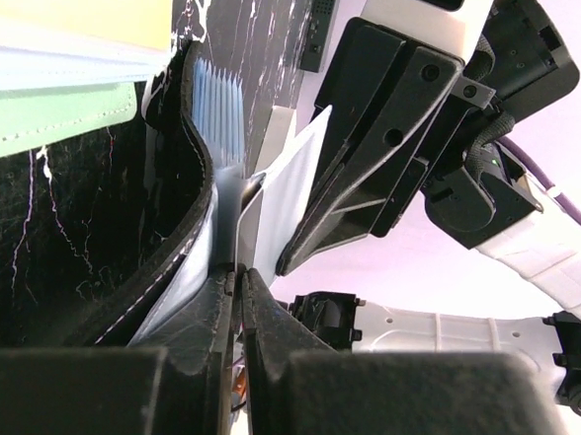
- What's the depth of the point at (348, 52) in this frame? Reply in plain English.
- The point at (348, 52) appears at a camera distance of 211 mm.
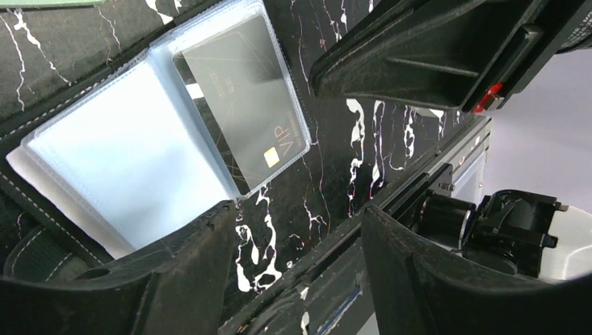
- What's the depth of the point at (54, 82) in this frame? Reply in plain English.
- The point at (54, 82) appears at a camera distance of 141 mm.
